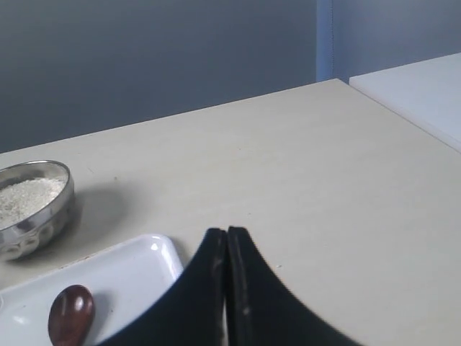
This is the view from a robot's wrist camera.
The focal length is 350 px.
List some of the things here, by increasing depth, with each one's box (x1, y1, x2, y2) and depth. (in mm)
1. dark brown oval object: [48, 285, 95, 346]; 312 mm
2. white tray: [0, 234, 182, 346]; 354 mm
3. metal bowl: [0, 161, 75, 260]; 360 mm

